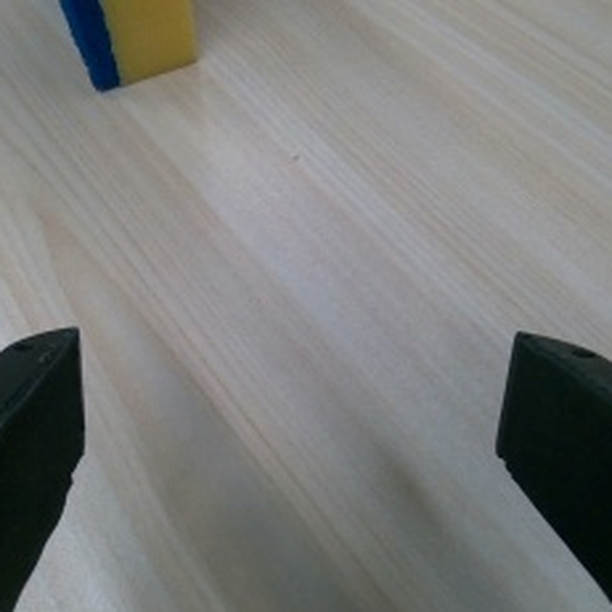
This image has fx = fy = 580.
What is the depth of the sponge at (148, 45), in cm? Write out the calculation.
Actual size ≈ 3.5 cm
Endpoints: (78, 45), (194, 45)
Size in the image = 194 - 78 = 116 px
Depth = focal length × actual size / size in the image = 580 × 3.5 / 116 = 17.5 cm
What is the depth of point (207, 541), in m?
0.126
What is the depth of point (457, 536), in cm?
12.4
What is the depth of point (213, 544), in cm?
12.6
